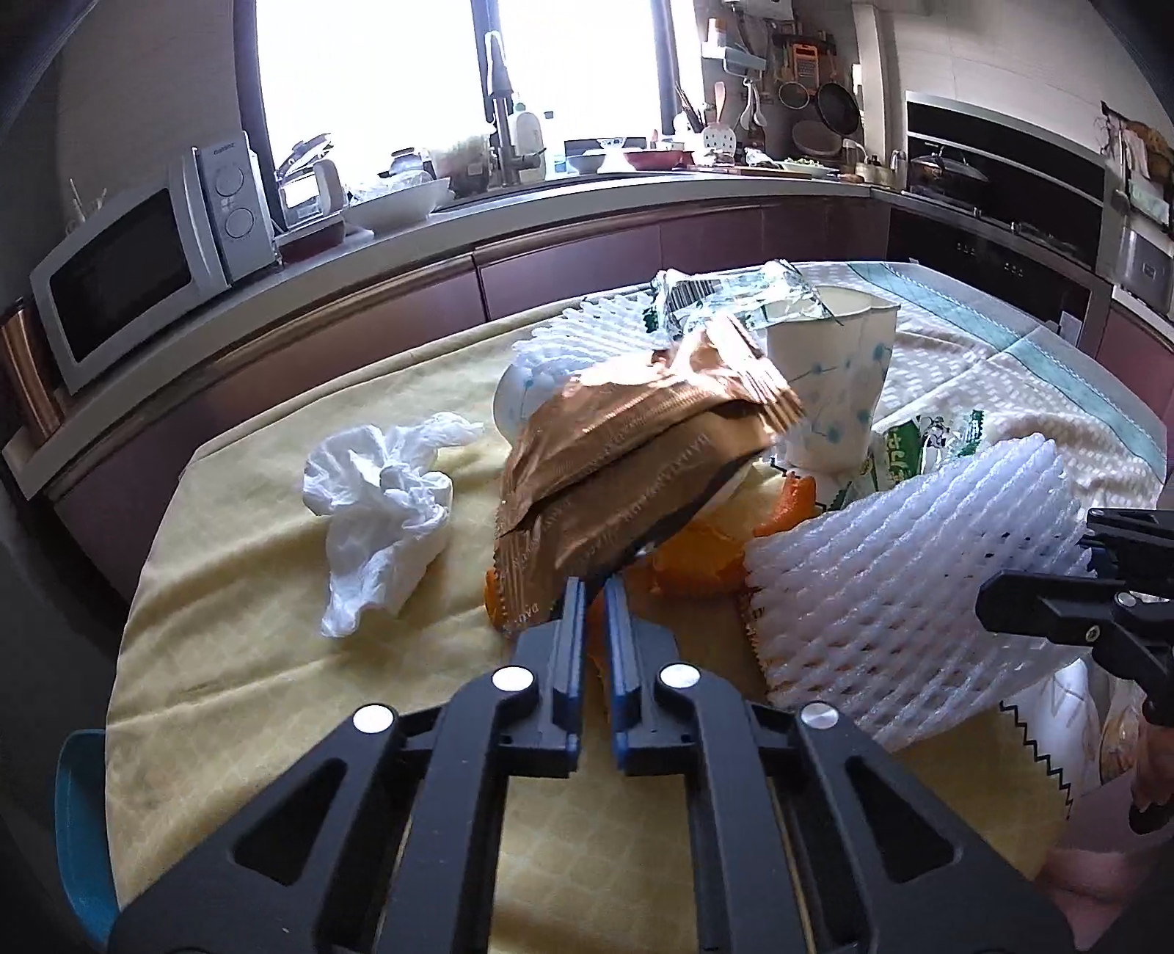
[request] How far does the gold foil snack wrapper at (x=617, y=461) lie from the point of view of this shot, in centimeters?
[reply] Roughly 12.9 cm.
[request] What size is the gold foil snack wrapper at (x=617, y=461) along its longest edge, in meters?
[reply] Roughly 0.104 m.
